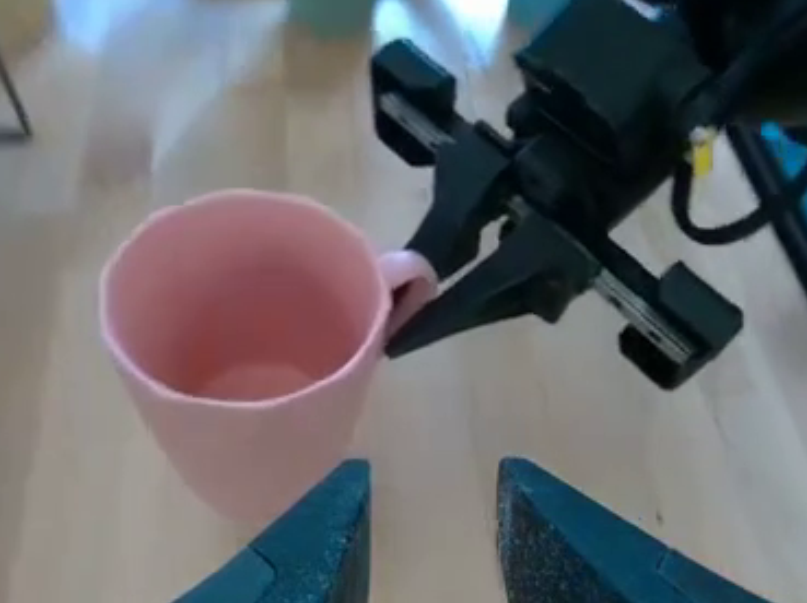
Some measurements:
Someone behind the camera is looking at the pink handle. Which way should they turn their head to see the pink mug, right or left? left
Which way would a fan aimed from the pink mug at the pink handle push the air, right or left as seen by the camera? right
